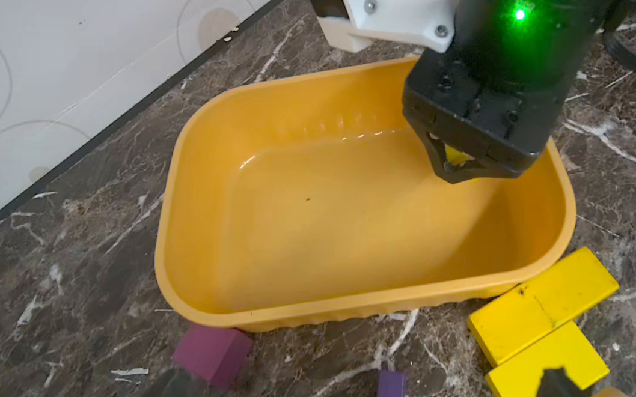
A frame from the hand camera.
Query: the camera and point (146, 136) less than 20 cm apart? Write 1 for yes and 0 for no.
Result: 0
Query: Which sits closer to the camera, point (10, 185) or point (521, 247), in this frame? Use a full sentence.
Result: Between point (10, 185) and point (521, 247), the one that comes first in depth is point (521, 247).
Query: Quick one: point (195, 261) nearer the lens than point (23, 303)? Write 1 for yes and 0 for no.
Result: 1
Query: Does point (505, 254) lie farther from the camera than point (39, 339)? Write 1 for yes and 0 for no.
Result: 0
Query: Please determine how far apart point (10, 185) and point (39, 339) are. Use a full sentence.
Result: Going straight from point (10, 185) to point (39, 339) covers 16.6 cm.
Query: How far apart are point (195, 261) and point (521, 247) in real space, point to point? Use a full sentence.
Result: The distance of point (195, 261) from point (521, 247) is about 21.7 cm.
